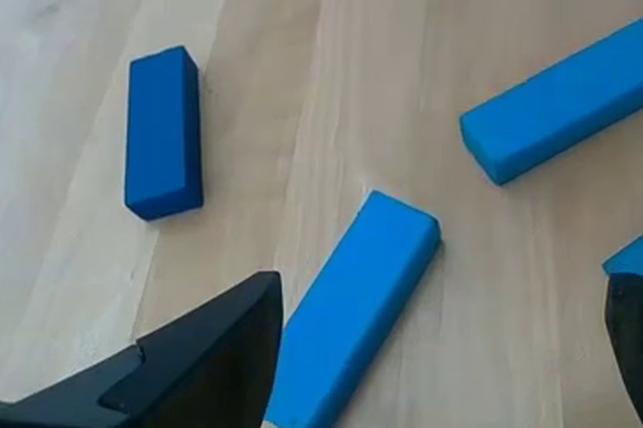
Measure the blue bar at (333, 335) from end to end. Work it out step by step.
True size ≈ 7.5 cm
Opposite edges: (278, 427), (412, 206)
Size in pixels = √((412 − 278)² + (427 − 206)²) = 258 px
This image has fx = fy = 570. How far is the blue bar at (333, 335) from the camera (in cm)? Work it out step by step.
Depth = focal length × true size ÷ size in pixels = 570 × 7.5 ÷ 258 = 16.6 cm
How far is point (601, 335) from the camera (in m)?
0.165
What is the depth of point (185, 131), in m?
0.216
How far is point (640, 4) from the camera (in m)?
0.218
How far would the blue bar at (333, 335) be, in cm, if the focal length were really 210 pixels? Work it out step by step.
Depth = focal length × true size ÷ size in pixels = 210 × 7.5 ÷ 258 = 6.1 cm
